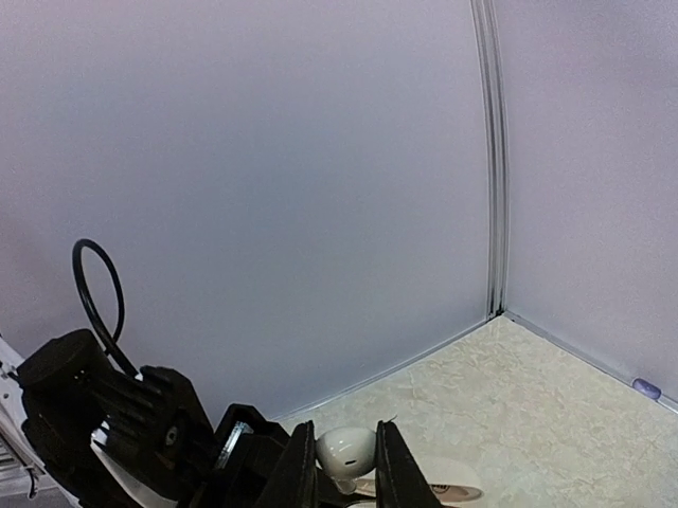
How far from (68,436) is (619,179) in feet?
2.244

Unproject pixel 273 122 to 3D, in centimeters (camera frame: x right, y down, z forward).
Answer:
(-9.1, -17.8, 46.6)

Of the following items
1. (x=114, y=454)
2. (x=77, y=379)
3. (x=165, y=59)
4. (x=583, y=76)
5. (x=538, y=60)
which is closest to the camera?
(x=114, y=454)

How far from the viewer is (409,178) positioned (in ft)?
1.935

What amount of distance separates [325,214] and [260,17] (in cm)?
30.4

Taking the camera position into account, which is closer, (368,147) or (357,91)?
(357,91)

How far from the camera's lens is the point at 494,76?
0.588 meters

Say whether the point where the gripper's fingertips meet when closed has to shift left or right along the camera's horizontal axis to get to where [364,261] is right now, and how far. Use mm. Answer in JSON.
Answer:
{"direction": "right", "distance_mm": 39}

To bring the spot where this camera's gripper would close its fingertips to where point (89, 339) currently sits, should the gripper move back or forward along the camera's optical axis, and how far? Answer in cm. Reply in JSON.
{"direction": "forward", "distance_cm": 7.0}

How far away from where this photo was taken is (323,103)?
488mm

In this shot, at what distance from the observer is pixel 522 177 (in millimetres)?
622

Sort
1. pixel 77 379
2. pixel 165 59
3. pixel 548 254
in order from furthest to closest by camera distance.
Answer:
pixel 548 254 → pixel 165 59 → pixel 77 379

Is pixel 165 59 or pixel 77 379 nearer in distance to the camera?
pixel 77 379

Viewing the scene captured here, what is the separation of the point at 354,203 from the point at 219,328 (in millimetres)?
279

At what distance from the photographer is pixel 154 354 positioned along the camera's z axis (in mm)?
471

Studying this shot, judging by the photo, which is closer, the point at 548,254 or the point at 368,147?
the point at 368,147

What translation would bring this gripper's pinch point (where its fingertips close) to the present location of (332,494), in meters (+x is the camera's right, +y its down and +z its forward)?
(-0.005, 0.048, 0.034)

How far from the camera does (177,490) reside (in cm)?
10.4

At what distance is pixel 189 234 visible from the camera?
45.6 centimetres

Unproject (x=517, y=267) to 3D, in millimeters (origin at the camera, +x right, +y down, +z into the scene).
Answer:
(372, 31, 701)

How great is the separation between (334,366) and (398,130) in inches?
16.54

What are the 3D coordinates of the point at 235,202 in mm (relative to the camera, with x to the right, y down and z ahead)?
(-142, -68, 473)

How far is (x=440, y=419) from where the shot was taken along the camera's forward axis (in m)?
0.505

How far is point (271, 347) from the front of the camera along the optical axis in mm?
558

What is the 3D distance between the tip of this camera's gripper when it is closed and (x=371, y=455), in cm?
1.0

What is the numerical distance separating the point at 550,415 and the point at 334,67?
0.619 metres

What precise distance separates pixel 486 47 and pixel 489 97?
0.331 ft
